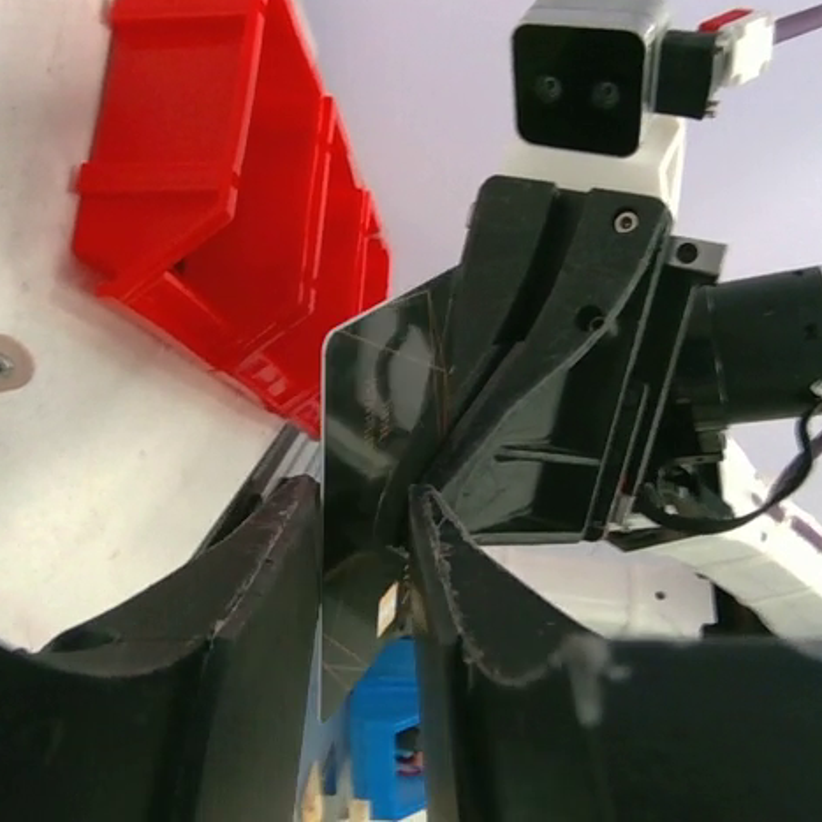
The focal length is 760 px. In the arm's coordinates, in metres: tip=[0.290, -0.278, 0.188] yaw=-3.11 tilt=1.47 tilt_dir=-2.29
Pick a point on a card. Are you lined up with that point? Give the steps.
Card: pixel (377, 402)
Going straight down, the gripper lands: left of the picture
Offset right in the picture ≈ 0.027 m
Offset up in the picture ≈ 0.016 m
Picture right, in the arm's axes = (cos(yaw), sin(yaw)) = (cos(-3.11), sin(-3.11)) = (-1.000, -0.032)
Picture up, in the arm's axes = (-sin(yaw), cos(yaw)) = (0.032, -1.000)
Move = offset right × picture right + offset up × picture up = 0.027 × (-1.000, -0.032) + 0.016 × (0.032, -1.000) = (-0.026, -0.017) m
Goal = tip + move = (0.290, -0.278) + (-0.026, -0.017) = (0.264, -0.295) m
Length of the move = √((-0.026)² + (-0.017)²) = 0.031 m
Lined up (within 0.02 m)? 0.031 ≥ 0.02, so no
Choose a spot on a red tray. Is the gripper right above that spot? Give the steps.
Red tray: pixel (229, 189)
Going straight down, the gripper lands: left of the picture
Offset right in the picture ≈ 0.173 m
Offset up in the picture ≈ 0.098 m
Picture right, in the arm's axes = (cos(yaw), sin(yaw)) = (cos(-3.11), sin(-3.11)) = (-1.000, -0.032)
Picture up, in the arm's axes = (-sin(yaw), cos(yaw)) = (0.032, -1.000)
Move = offset right × picture right + offset up × picture up = 0.173 × (-1.000, -0.032) + 0.098 × (0.032, -1.000) = (-0.170, -0.104) m
Goal = tip + move = (0.290, -0.278) + (-0.170, -0.104) = (0.120, -0.382) m
Length of the move = √((-0.170)² + (-0.104)²) = 0.199 m
Lined up (within 0.02 m)? 0.199 ≥ 0.02, so no
